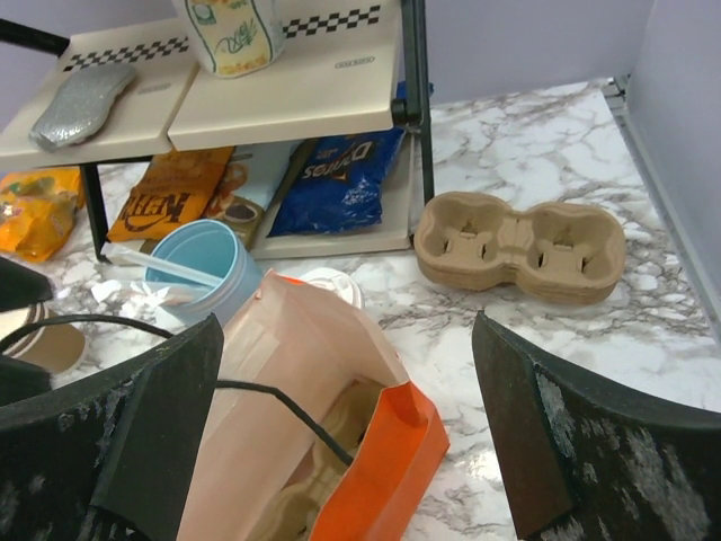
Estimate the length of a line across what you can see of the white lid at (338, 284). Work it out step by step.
True size ≈ 6.4 cm
Endpoints: (311, 271), (363, 296)
Size in the image = √((363 - 311)² + (296 - 271)²) = 58 px
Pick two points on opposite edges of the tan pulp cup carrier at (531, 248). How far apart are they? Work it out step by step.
True size ≈ 21.4 cm
Endpoints: (416, 236), (624, 259)
Size in the image = √((624 - 416)² + (259 - 236)²) = 209 px
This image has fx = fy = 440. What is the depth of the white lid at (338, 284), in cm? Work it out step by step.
Distance from the camera = focal length · true size / size in the image = 440 · 6.4 / 58 = 48.6 cm
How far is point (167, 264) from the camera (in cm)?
47.0
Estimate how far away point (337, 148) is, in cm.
64.3
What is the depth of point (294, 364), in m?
0.341
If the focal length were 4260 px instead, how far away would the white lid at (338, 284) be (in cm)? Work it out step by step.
Distance from the camera = focal length · true size / size in the image = 4260 · 6.4 / 58 = 470.1 cm
